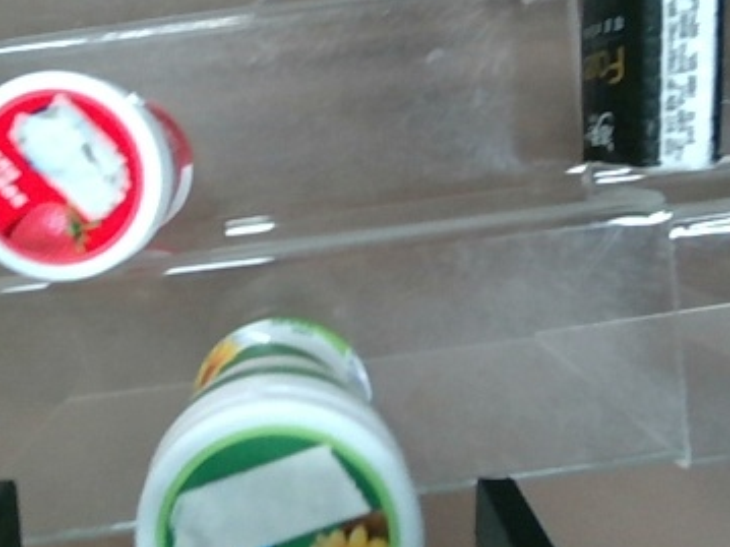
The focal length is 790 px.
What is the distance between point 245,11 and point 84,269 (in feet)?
0.647

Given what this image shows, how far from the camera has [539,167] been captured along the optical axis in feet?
0.979

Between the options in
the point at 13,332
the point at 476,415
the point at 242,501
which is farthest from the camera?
the point at 476,415

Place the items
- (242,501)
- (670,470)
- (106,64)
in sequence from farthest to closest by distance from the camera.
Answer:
(670,470), (106,64), (242,501)

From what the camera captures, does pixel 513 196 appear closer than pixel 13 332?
No

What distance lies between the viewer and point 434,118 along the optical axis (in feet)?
0.960

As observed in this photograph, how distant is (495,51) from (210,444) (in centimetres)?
19.9

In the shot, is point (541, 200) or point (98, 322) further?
point (541, 200)

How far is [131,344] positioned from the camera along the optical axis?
22.6cm

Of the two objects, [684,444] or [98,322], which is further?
[684,444]

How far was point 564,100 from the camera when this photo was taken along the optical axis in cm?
29.5

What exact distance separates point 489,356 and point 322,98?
11.4 centimetres

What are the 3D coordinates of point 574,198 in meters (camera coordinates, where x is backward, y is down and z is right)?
(-0.289, -0.028, 0.075)

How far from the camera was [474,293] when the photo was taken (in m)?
0.234

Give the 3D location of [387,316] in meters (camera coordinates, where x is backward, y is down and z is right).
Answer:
(-0.233, 0.012, 0.006)

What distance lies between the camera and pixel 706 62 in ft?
0.780

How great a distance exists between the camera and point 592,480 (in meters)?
0.406

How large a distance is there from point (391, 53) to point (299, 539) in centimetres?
19.0

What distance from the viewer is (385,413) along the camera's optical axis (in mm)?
237

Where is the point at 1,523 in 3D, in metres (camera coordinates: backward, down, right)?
(-0.130, 0.042, -0.061)

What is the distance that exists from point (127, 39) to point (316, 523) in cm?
19.5

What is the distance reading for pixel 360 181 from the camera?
29.4cm

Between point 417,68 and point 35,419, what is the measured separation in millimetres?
178
